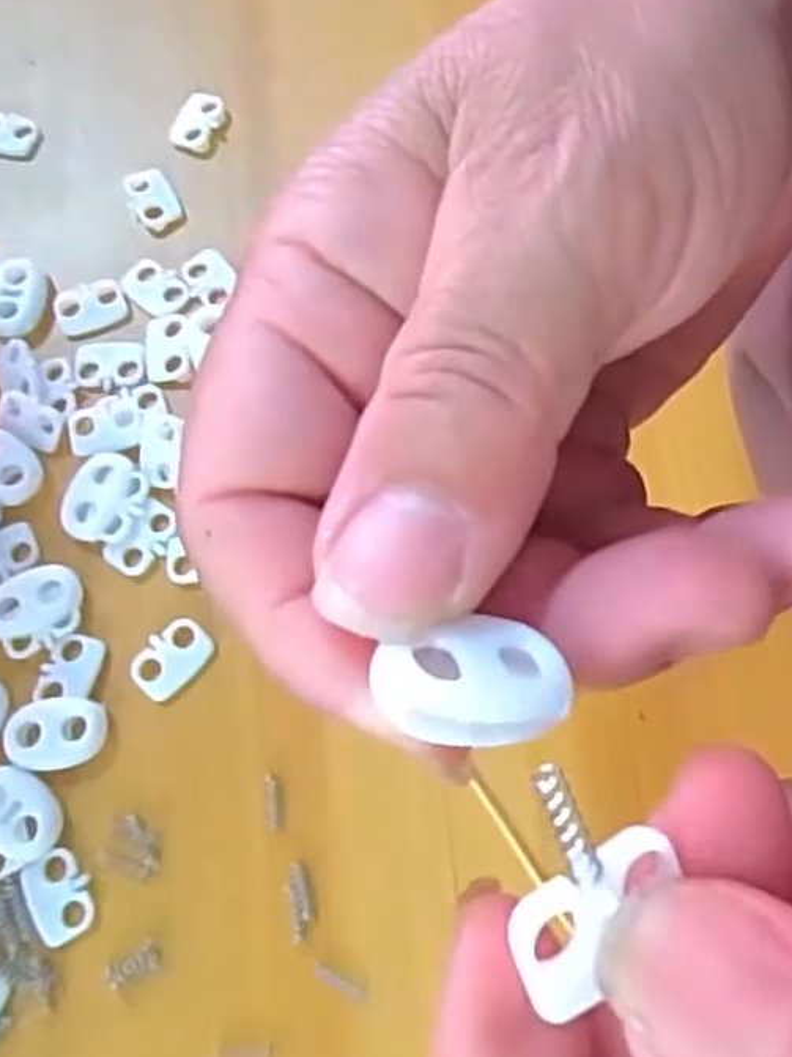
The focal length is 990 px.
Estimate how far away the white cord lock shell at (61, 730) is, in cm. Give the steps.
Opposite edges: (2, 733), (108, 733)
Real size ~ 2.4 cm
Size in pixels = 108 - 2 = 106 px
Depth = focal length * real size / size in pixels = 990 * 2.4 / 106 = 22.4 cm
